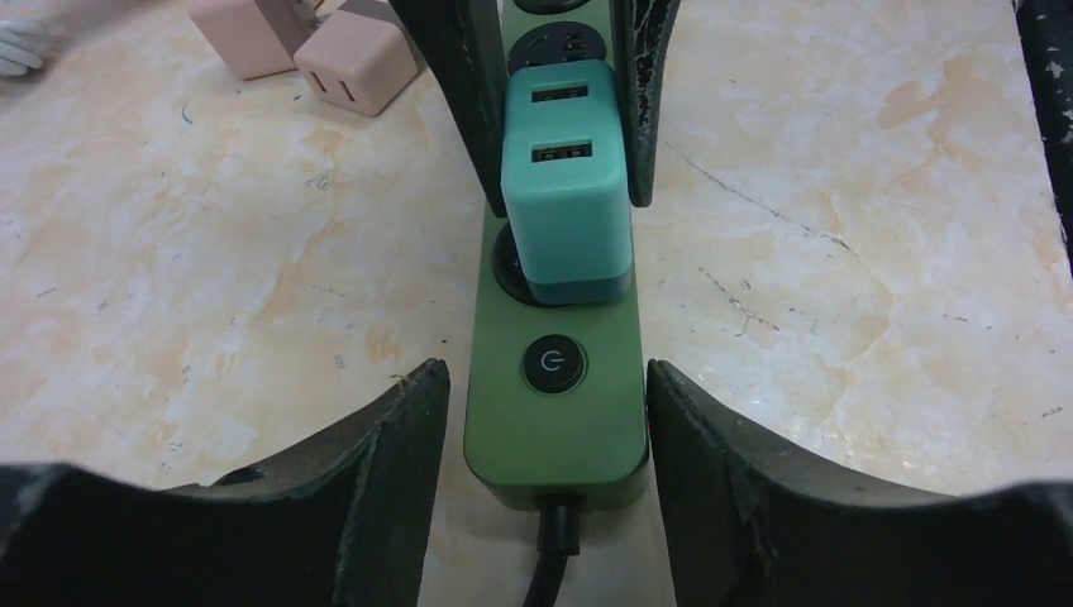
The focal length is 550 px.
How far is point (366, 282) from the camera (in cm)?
20.0
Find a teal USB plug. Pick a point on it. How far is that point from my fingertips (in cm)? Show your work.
Where the fingertips would meet: at (545, 374), depth ≈ 14.9 cm
Teal USB plug: at (564, 148), depth ≈ 11.3 cm
Forward = object depth − fingertip depth = 11.3 − 14.9 = -3.6 cm
Right of the fingertips ≈ 0.4 cm
Down from the fingertips ≈ -5.1 cm
Distance = √(forward² + right² + down²) = √((-3.6)² + 0.4² + (-5.1)²) = 6.3 cm
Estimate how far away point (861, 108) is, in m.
0.21
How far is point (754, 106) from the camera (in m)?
0.22
